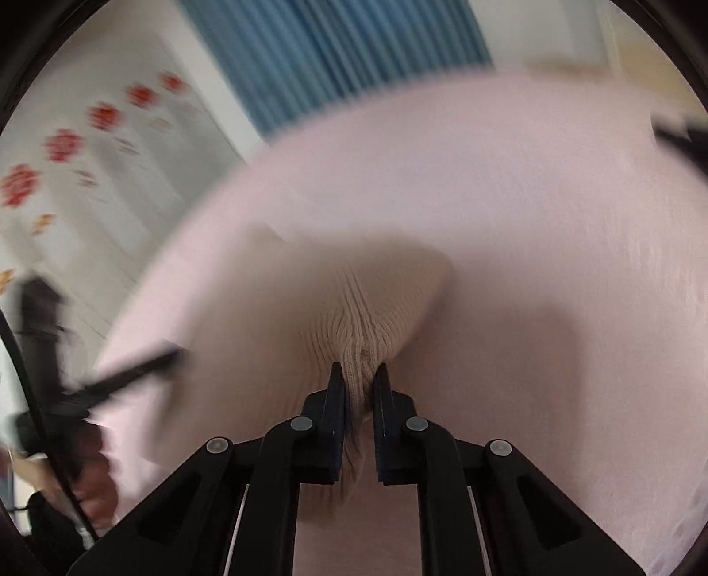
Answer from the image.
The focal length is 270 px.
Range to the spot at (147, 204) (metres)? -> 1.336
distance the spot at (147, 204) and the spot at (409, 368)
Answer in metres. -> 1.973
Tell me how far into the scene the spot at (449, 191) sits, measured from the camera. Answer in metres. -> 0.275
Which one's further back, the spot at (154, 128) or the spot at (415, 235)? -> spot at (154, 128)
Depth-wise, how much farther is the spot at (344, 133) than the spot at (553, 324) (metres)? -> 0.441
